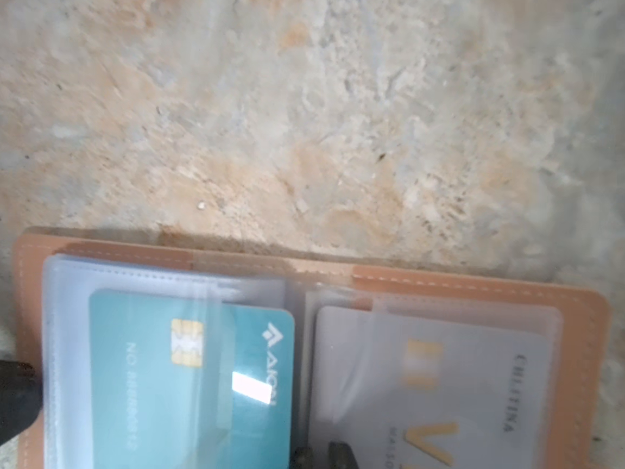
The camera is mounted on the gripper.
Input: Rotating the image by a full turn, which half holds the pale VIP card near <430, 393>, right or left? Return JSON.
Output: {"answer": "right"}
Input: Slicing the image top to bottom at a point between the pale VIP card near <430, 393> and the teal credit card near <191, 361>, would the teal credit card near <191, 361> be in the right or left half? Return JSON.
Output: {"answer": "left"}
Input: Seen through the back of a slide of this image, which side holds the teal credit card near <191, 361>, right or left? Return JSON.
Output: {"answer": "right"}
